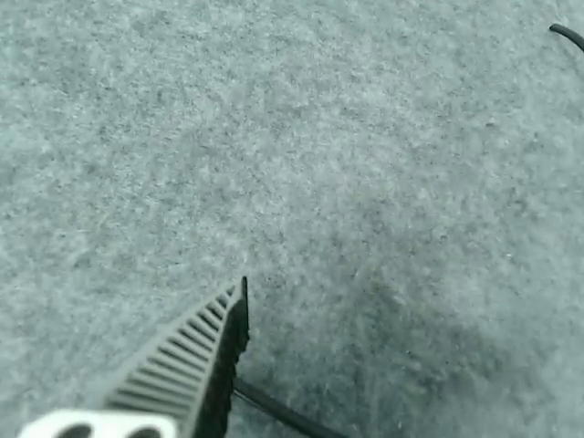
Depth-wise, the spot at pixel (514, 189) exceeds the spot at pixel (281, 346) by 6 centimetres.
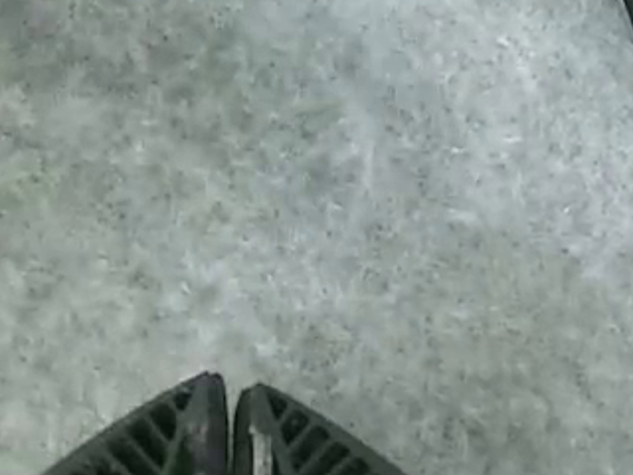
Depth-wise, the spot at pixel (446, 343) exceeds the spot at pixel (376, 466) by 7 centimetres.
